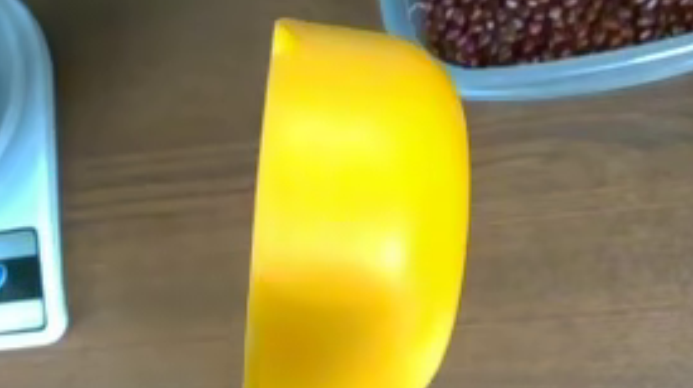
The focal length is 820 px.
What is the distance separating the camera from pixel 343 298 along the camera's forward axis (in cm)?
10.0

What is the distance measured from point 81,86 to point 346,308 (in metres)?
0.394

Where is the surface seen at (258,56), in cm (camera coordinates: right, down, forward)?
(-4.8, -7.3, 43.5)

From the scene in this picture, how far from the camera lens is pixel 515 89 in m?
0.335

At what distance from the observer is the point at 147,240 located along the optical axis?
1.415ft

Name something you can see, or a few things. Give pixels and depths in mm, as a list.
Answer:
- yellow scoop (359, 217): 100 mm

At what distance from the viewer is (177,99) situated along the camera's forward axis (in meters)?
0.441

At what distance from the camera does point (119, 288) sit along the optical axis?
16.92 inches

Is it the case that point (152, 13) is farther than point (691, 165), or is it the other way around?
point (152, 13)

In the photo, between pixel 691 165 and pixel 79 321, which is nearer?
pixel 691 165

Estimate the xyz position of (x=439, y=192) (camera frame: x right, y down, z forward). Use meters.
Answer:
(0.011, 0.000, 0.104)

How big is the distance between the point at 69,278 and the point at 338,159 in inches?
14.67

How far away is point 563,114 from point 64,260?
0.888 ft

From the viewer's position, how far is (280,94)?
10.3cm

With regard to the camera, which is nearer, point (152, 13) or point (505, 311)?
point (505, 311)

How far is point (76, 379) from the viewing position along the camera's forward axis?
16.79 inches

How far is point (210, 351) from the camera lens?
41.4 cm

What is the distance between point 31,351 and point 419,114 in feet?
1.275
